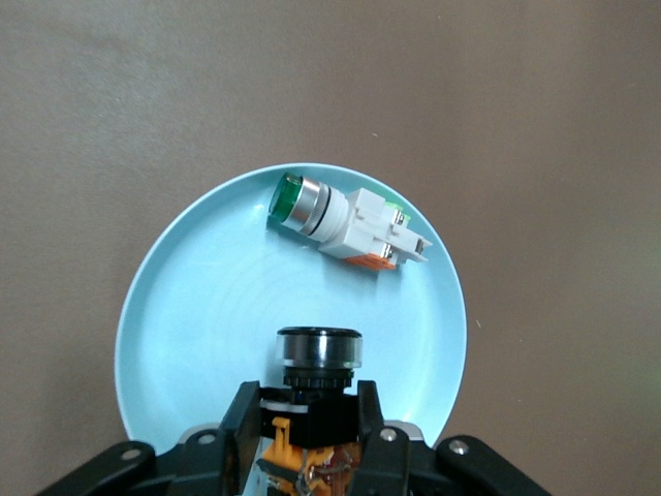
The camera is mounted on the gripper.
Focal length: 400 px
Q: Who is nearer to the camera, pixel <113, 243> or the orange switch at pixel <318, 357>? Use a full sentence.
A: In the depth comparison of pixel <113, 243> and the orange switch at pixel <318, 357>, the closer one is the orange switch at pixel <318, 357>.
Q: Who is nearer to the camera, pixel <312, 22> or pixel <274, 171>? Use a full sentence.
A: In the depth comparison of pixel <312, 22> and pixel <274, 171>, the closer one is pixel <274, 171>.
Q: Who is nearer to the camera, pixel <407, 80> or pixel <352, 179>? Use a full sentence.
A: In the depth comparison of pixel <407, 80> and pixel <352, 179>, the closer one is pixel <352, 179>.
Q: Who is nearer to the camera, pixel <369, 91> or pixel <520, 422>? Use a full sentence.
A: In the depth comparison of pixel <369, 91> and pixel <520, 422>, the closer one is pixel <369, 91>.
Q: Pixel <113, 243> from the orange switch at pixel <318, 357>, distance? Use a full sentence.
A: As the crow flies, pixel <113, 243> to the orange switch at pixel <318, 357> is 0.111m.
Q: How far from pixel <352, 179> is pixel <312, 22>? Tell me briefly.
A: The real-world distance between pixel <312, 22> and pixel <352, 179> is approximately 0.096m.
